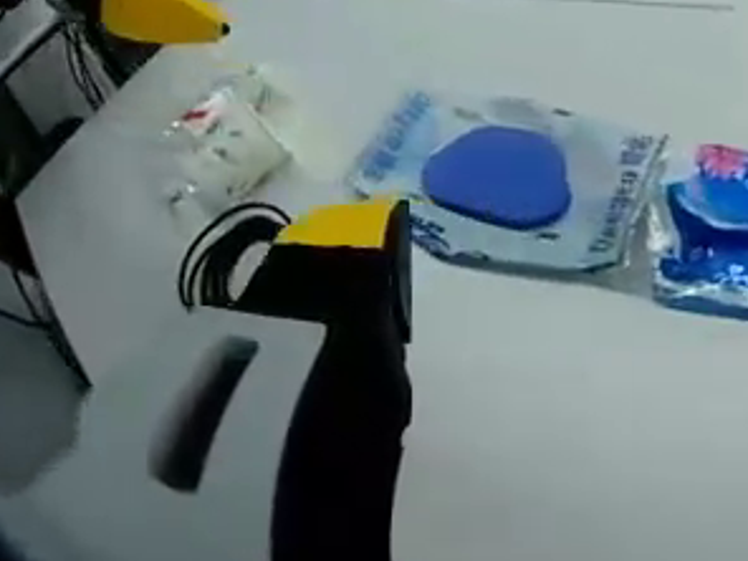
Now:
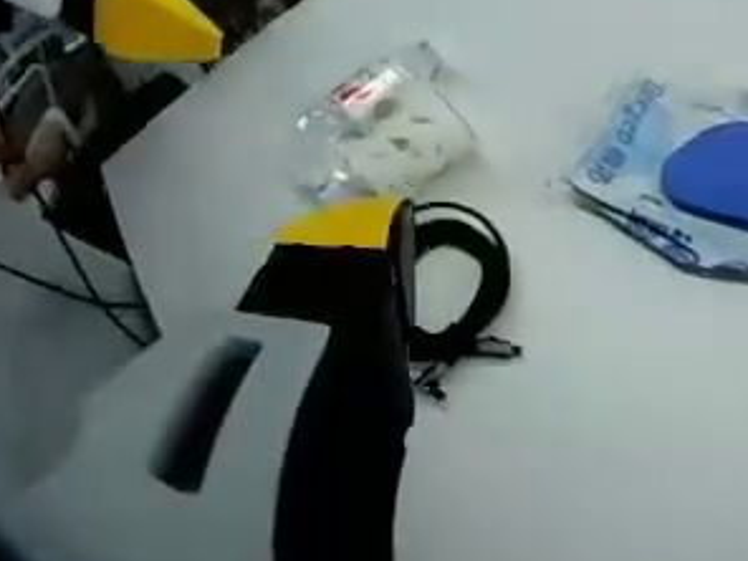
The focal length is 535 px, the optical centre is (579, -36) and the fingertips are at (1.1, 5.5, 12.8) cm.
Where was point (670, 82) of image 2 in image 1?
[441, 93]
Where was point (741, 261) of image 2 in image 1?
[478, 250]
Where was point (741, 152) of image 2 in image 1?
[492, 154]
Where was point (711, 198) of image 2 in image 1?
[462, 195]
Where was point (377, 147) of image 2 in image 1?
[206, 158]
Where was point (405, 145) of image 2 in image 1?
[225, 155]
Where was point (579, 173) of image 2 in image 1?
[357, 174]
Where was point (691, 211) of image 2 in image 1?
[444, 205]
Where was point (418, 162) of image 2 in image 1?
[236, 169]
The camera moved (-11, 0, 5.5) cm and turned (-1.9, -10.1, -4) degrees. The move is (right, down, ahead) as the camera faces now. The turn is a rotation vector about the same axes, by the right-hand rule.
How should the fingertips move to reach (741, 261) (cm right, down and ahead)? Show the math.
Same point in image 1: (478, 250)
Lens distortion: too large to triangulate
Estimated depth ~ 24.9 cm
Right of the camera ~ 8.8 cm
Down from the camera ~ 16.2 cm
From the fingertips = (right, down, depth) - fingertips = (8.8, 16.2, 24.9) - (1.1, 5.5, 12.8) = (7.7, 10.7, 12.1) cm
Would the fingertips close on that exact spot? no
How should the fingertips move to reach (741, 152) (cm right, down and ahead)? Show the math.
Same point in image 1: (492, 154)
Lens distortion: too large to triangulate
Estimated depth ~ 30.9 cm
Right of the camera ~ 10.2 cm
Down from the camera ~ 11.8 cm
From the fingertips = (right, down, depth) - fingertips = (10.2, 11.8, 30.9) - (1.1, 5.5, 12.8) = (9.1, 6.3, 18.1) cm
Would the fingertips close on that exact spot? no
